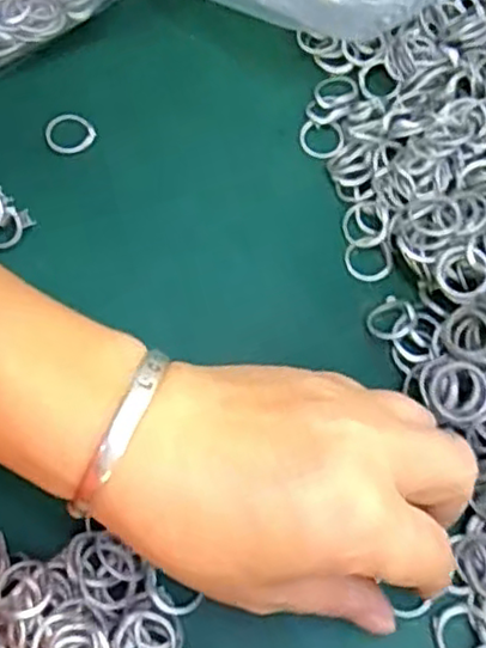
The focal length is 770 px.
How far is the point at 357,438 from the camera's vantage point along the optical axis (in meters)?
0.24

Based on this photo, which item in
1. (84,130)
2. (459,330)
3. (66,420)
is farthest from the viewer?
(84,130)

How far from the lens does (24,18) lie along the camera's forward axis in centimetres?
34.4

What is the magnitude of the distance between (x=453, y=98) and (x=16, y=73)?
0.21 meters

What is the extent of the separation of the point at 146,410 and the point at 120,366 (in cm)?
1.6

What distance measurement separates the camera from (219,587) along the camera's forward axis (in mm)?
236

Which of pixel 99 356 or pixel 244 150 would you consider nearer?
pixel 99 356

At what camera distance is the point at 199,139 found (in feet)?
1.20

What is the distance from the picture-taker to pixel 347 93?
0.37m

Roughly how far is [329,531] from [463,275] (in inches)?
5.77

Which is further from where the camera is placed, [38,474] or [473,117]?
[473,117]

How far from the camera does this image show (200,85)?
0.37 metres

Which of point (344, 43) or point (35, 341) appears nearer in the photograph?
point (35, 341)

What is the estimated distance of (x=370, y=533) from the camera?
0.23 metres

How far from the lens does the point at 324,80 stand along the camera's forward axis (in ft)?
1.23

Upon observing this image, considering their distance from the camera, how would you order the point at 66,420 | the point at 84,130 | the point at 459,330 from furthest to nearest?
the point at 84,130, the point at 459,330, the point at 66,420

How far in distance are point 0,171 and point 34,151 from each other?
0.02 metres

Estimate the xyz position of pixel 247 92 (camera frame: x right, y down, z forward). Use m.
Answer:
(0.002, -0.116, 0.375)

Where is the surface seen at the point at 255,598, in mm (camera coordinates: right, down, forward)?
(3, 81, 244)

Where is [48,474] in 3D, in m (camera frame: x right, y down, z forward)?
(-0.058, 0.043, 0.230)

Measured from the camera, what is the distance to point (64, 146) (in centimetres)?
35.1

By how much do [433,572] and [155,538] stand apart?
3.44 inches

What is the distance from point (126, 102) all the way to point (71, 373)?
0.603 ft
